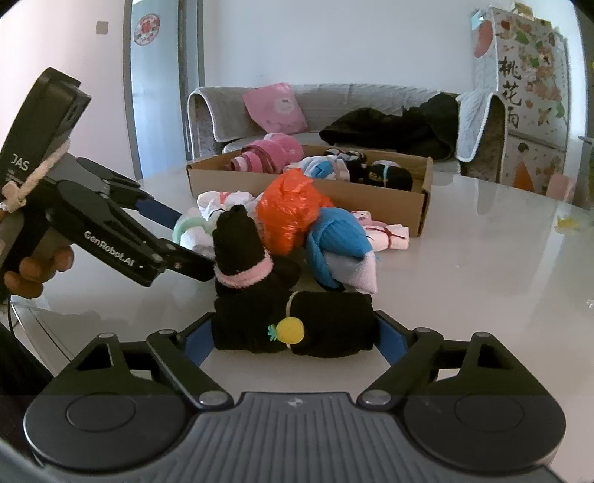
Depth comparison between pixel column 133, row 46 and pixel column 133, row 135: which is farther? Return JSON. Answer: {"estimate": "pixel column 133, row 46"}
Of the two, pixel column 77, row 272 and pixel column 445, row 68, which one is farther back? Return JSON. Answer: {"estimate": "pixel column 445, row 68"}
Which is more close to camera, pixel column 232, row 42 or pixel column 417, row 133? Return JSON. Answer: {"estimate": "pixel column 417, row 133"}
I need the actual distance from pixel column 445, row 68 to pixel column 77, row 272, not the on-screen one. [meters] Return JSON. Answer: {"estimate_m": 2.03}
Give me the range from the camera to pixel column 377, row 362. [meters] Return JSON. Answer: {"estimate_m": 0.14}
